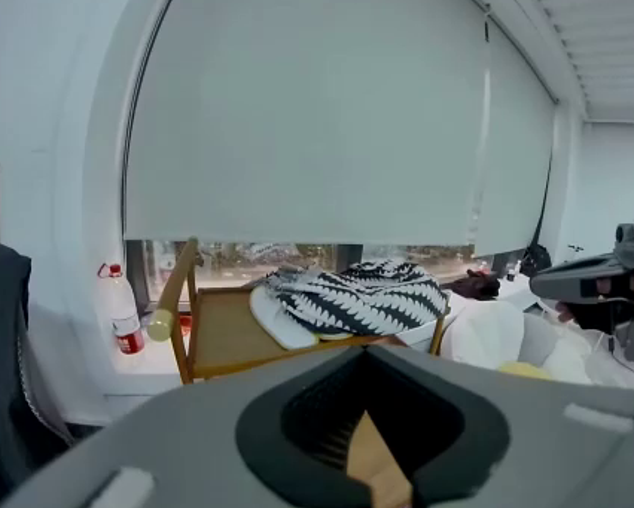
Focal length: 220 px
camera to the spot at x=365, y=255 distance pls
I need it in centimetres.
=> 120.1 centimetres
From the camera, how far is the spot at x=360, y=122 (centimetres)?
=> 80.3 centimetres
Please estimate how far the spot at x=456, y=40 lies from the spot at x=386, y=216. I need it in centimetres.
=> 116.4 centimetres
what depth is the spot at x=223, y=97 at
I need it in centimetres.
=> 63.1 centimetres
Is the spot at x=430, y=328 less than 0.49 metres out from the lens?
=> No
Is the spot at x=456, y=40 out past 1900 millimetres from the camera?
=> No
